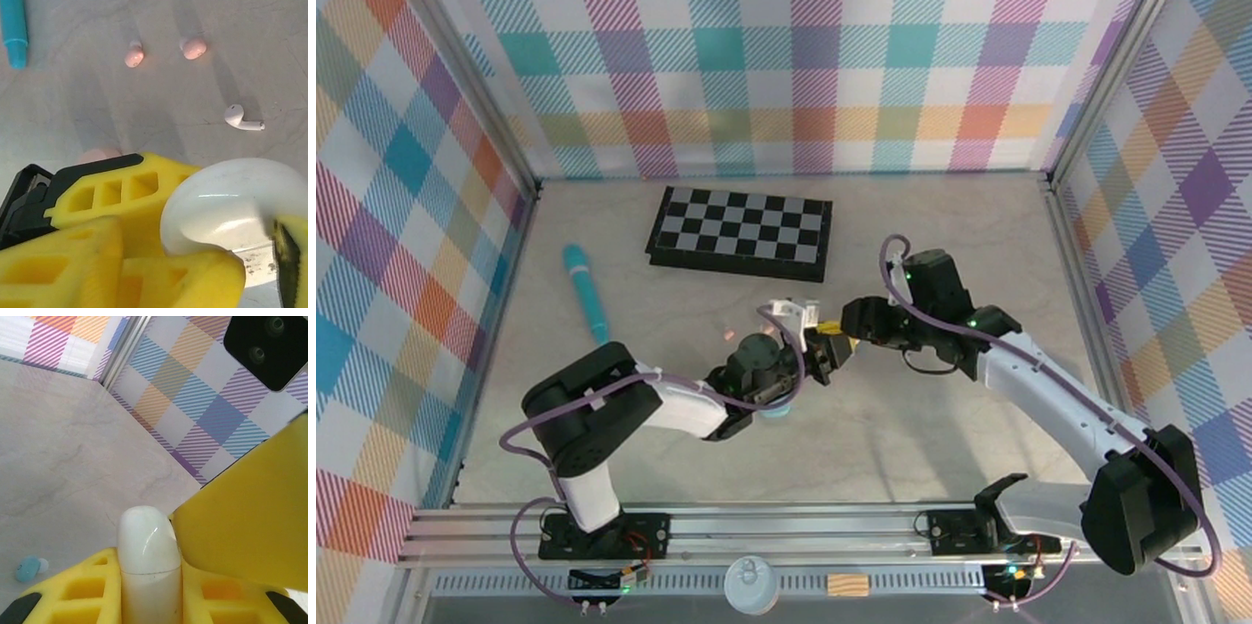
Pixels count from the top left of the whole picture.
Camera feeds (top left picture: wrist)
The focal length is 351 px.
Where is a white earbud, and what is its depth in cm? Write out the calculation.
Location: (235, 117)
Edge pixels: (226, 108), (256, 130)
Span in pixels = √((256 - 226)² + (130 - 108)²) = 37 px
Actual span ≈ 2.9 cm
Depth = focal length · actual span / span in pixels = 351 · 2.9 / 37 = 27.5 cm
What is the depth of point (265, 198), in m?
0.089
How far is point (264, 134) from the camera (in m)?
0.262
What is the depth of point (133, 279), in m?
0.097
